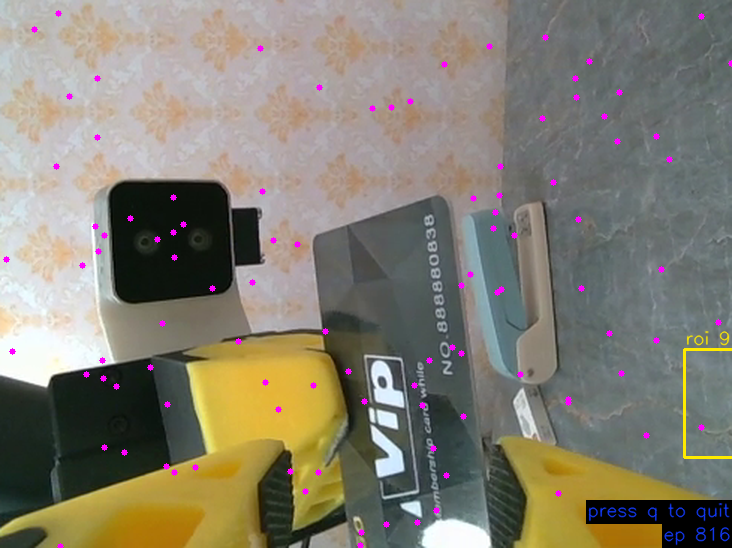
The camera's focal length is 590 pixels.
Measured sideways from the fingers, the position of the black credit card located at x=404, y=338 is 0.3 cm right.
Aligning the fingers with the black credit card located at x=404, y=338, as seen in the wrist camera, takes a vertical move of 0.7 cm up.
